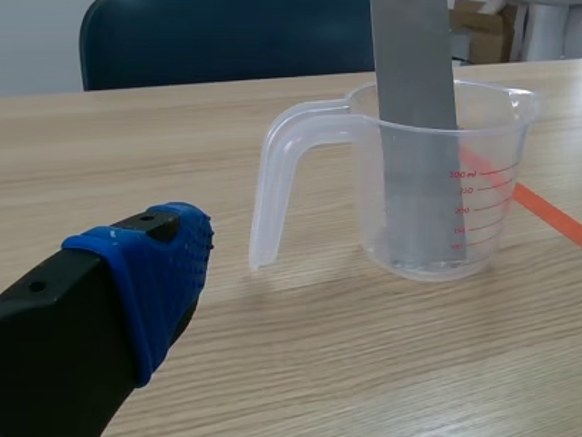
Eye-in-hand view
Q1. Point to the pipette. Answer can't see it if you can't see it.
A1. can't see it

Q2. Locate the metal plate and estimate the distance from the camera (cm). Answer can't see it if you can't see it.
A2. (416, 99), 30 cm

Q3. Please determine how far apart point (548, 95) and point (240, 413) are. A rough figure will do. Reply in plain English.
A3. The vector from point (548, 95) to point (240, 413) has a length of 53 cm.

